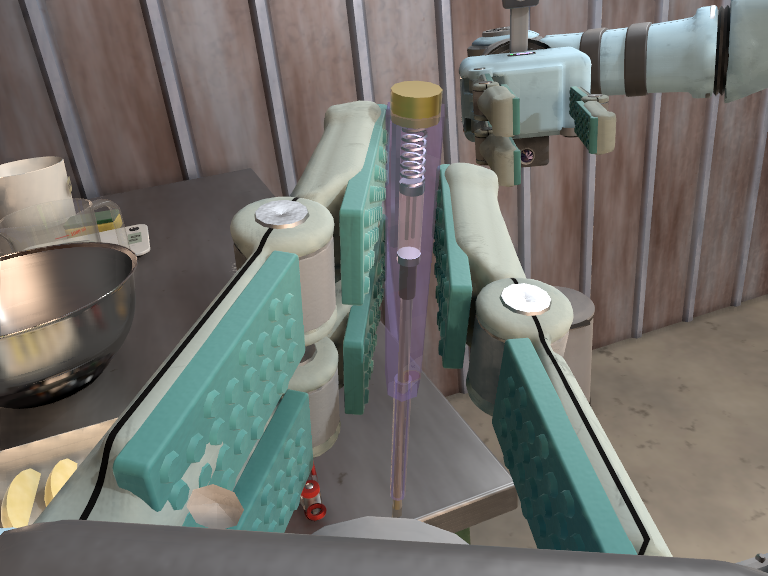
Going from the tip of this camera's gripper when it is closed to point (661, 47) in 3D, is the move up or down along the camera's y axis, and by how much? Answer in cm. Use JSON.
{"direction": "up", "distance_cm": 16.3}

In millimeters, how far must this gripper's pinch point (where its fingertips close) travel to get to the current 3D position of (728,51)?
419

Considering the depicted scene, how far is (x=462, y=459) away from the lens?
1.830 ft

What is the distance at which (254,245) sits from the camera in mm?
86

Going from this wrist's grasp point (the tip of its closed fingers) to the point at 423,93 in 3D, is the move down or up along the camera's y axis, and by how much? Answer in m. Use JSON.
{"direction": "up", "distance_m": 0.026}

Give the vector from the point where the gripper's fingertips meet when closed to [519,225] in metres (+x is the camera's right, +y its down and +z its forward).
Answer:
(0.423, -0.187, 1.871)

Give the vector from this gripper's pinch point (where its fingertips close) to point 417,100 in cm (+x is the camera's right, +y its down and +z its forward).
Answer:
(0.1, -2.5, -1.2)

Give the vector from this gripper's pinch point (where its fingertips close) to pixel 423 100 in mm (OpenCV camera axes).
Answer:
(2, -25, -12)

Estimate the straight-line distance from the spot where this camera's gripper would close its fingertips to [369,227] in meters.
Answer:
0.03

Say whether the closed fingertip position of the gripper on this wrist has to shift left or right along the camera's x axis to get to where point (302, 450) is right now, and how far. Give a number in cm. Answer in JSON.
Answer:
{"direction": "left", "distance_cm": 1.8}

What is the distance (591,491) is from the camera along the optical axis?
0.231ft

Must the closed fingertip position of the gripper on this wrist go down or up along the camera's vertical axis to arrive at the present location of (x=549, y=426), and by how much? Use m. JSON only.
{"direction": "down", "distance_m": 0.028}

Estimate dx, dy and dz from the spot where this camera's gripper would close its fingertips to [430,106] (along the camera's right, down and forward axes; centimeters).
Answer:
(0.4, -2.4, -1.1)

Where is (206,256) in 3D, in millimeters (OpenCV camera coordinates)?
(-301, -53, 1075)

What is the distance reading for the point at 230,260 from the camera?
1.05 metres

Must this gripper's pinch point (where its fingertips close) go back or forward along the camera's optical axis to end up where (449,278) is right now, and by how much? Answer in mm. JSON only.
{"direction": "back", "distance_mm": 28}

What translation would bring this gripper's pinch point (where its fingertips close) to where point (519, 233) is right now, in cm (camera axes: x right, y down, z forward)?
(42.5, -16.2, 188.3)
